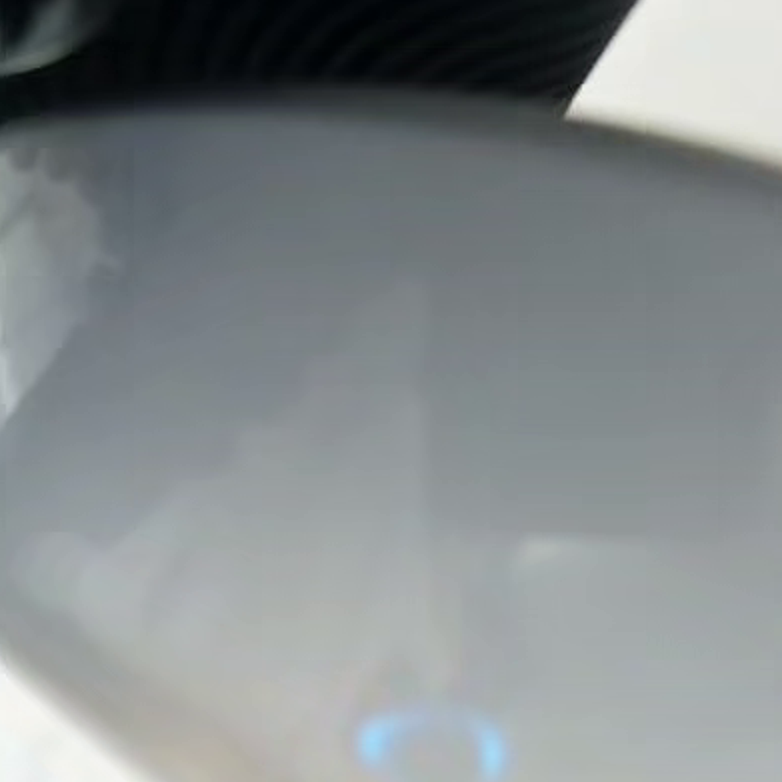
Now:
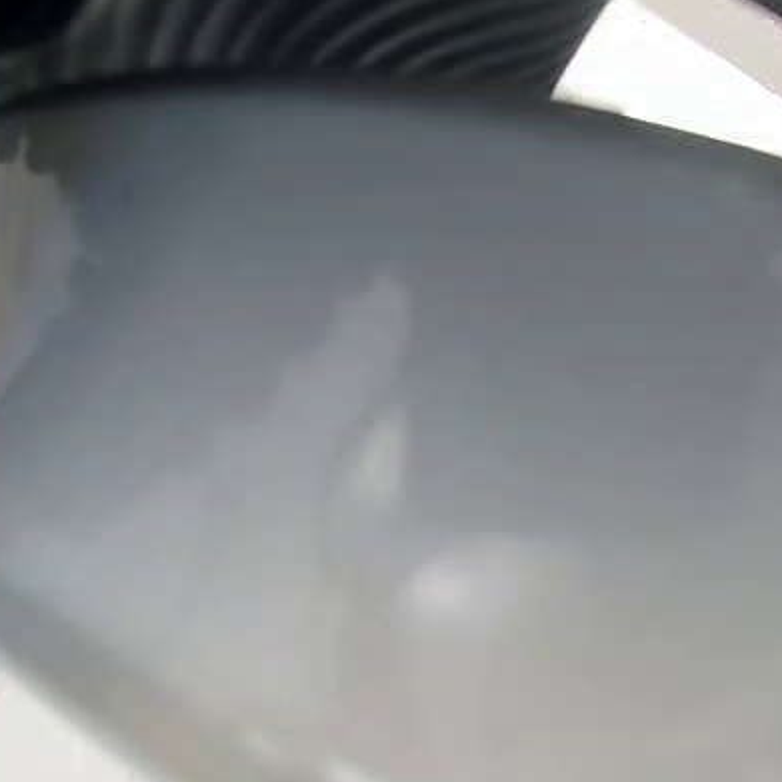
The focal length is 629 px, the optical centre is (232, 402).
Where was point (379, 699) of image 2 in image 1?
out of view
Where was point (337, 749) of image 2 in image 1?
out of view
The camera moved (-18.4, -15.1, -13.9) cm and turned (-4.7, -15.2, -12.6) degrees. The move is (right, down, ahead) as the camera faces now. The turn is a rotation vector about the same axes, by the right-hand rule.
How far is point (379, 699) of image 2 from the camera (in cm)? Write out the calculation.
In image 1: out of view, so can't triangulate
Estimated depth: about 6.3 cm
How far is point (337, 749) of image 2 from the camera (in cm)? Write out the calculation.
In image 1: out of view, so can't triangulate
Estimated depth: about 6.5 cm
